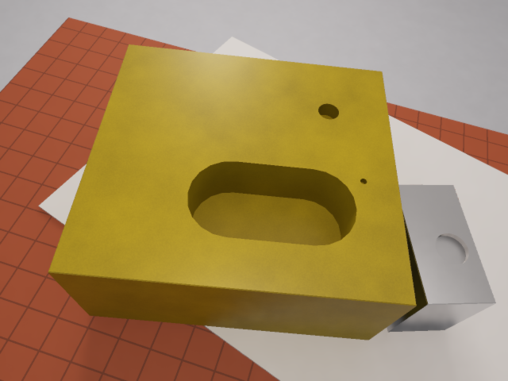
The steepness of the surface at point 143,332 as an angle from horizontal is 0°.
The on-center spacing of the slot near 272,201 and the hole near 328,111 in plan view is 8.3 centimeters.
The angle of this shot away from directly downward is 32°.
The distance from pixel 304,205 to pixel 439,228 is 8.6 centimeters.
